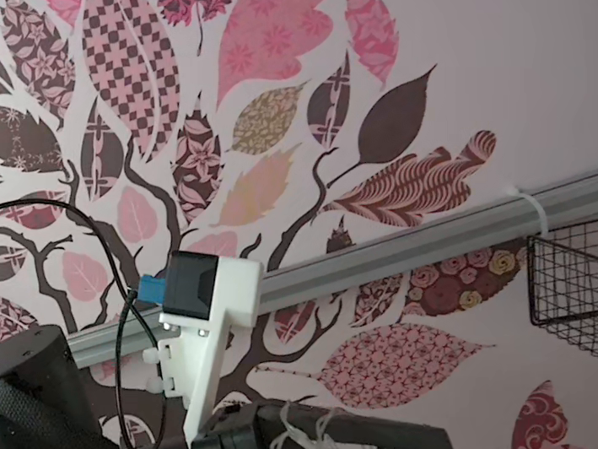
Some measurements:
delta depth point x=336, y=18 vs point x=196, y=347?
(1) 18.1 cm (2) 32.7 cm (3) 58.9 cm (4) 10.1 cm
2
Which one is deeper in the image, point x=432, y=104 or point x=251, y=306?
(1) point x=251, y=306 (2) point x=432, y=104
2
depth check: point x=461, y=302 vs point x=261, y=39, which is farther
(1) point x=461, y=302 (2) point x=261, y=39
1
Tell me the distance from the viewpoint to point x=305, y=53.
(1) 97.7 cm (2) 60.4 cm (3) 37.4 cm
2
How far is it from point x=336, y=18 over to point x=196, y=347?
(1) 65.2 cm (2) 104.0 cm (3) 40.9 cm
3
